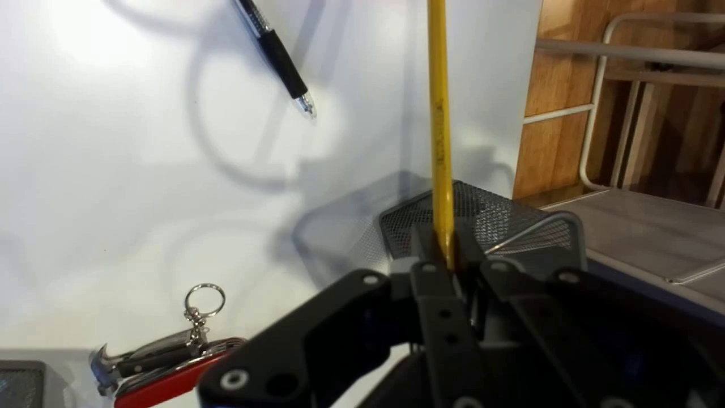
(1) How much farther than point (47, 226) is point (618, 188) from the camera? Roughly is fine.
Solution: Depth difference is 1.01 m.
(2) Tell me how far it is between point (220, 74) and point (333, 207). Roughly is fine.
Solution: Somewhere around 0.11 m.
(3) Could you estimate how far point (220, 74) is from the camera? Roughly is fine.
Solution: 0.24 m, roughly.
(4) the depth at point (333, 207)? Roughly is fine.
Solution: Maybe 0.30 m.
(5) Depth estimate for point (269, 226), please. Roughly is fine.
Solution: It's 0.29 m away.
